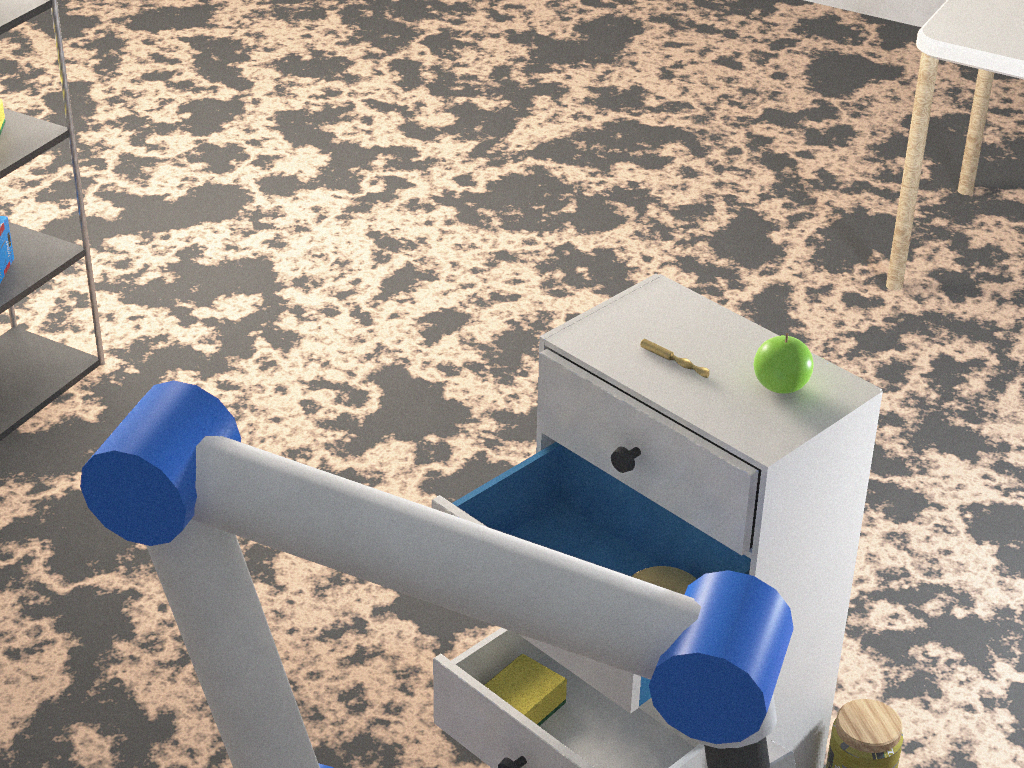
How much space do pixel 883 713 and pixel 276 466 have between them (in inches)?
34.04

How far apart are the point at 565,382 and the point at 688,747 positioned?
46.6 centimetres

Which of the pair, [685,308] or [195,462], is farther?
[685,308]

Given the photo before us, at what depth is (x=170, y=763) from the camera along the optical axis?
2.285 metres

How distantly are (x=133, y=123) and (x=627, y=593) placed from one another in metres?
2.258

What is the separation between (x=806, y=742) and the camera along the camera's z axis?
2196mm

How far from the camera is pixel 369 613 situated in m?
2.510

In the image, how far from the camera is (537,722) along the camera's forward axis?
2.165 m

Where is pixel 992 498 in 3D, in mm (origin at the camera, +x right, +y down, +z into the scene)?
(696, 166, 2731)

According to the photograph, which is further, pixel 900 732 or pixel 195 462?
pixel 900 732

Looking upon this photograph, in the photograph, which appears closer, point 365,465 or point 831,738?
point 831,738

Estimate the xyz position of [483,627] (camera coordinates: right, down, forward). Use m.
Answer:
(-0.038, 0.321, 2.491)

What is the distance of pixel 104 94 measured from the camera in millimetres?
3737

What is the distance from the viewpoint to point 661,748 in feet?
7.049

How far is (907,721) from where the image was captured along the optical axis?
2362 millimetres

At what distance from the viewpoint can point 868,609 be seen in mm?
2532

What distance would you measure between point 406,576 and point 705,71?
2.395 metres
